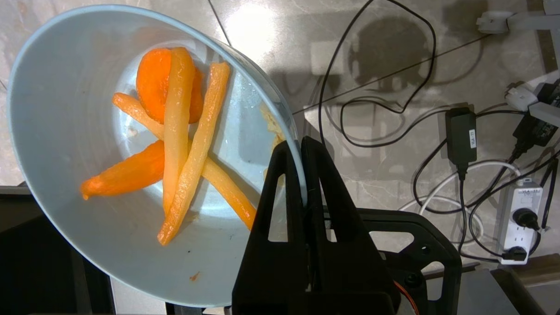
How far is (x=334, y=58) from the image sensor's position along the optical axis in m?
0.623

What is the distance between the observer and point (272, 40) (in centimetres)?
62.7

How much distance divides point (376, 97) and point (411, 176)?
20.8 centimetres

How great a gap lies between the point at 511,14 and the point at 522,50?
92 millimetres

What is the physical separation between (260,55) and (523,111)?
1.742 feet

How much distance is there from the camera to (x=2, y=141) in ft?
2.701

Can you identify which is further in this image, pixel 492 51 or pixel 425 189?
pixel 425 189

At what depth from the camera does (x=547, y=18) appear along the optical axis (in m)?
0.430

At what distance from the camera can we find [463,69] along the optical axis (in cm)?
60.0

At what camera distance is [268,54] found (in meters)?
0.639

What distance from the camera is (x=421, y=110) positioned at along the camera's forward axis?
641mm

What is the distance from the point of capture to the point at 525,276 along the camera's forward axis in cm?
72.4

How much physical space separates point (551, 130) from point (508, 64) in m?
0.158

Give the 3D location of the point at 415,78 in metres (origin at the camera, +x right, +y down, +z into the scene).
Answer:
(0.279, -0.162, 0.618)

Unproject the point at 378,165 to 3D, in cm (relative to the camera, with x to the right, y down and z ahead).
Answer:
(23.1, 1.8, 70.1)
